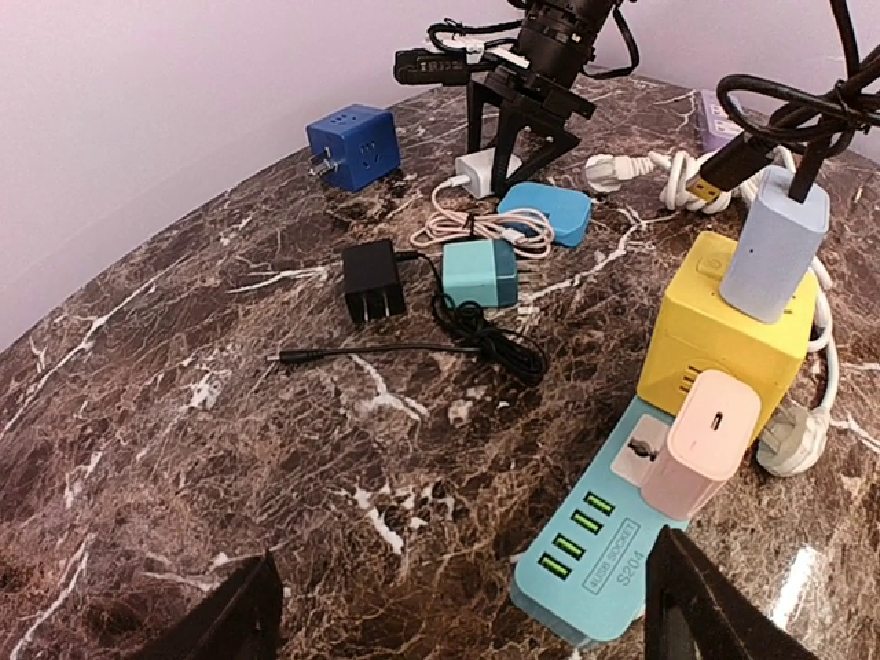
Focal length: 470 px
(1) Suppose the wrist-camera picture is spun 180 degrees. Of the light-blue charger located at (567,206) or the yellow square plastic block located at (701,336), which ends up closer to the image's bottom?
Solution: The light-blue charger
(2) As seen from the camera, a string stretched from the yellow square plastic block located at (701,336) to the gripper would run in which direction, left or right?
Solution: Left
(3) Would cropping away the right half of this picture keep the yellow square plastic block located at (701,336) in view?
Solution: No
